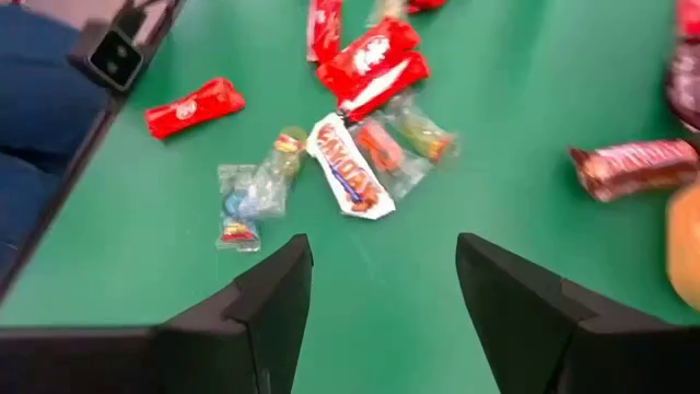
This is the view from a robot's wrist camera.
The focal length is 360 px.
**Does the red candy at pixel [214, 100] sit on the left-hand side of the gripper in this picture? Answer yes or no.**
Yes

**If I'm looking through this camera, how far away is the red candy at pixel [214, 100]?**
Around 31.7 centimeters

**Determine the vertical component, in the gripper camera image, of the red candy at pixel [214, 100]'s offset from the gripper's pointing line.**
2.5 centimeters up

